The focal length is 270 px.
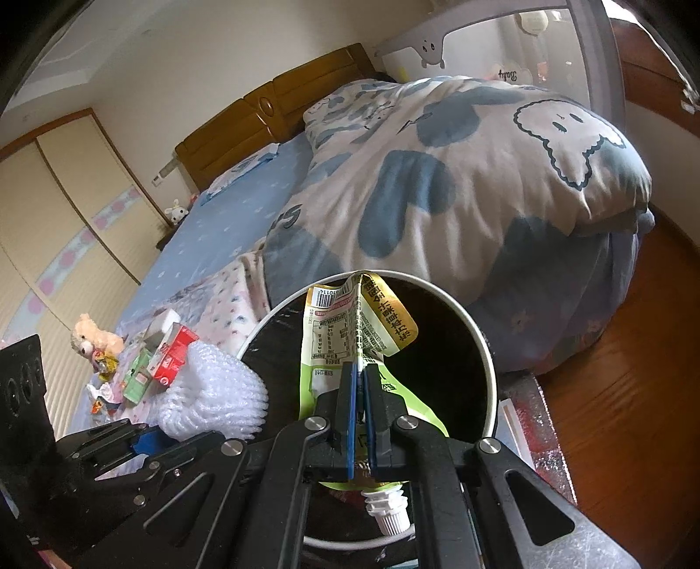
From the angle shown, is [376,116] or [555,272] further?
[376,116]

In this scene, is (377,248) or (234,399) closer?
(234,399)

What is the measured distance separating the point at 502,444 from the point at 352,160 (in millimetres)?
427

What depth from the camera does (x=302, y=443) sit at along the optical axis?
0.069 metres

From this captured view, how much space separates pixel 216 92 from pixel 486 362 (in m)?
2.523

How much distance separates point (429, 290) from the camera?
18.1cm

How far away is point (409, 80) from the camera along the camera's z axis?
121.1cm

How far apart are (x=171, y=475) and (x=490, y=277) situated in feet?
0.996

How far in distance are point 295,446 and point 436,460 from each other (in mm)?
40

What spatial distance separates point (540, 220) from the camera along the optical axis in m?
0.213

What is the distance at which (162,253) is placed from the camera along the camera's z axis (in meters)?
1.288

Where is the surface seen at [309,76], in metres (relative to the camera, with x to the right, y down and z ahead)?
(-0.359, -1.723, 1.525)

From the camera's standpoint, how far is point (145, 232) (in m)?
1.866

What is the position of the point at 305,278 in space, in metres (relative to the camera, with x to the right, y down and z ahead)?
(-0.057, -0.024, 0.301)

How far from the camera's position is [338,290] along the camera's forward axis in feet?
0.528

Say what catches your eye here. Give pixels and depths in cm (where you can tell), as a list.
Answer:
- net (210, 394)
- green drink pouch (346, 328): 14.1 cm

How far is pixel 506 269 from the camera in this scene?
0.246 meters
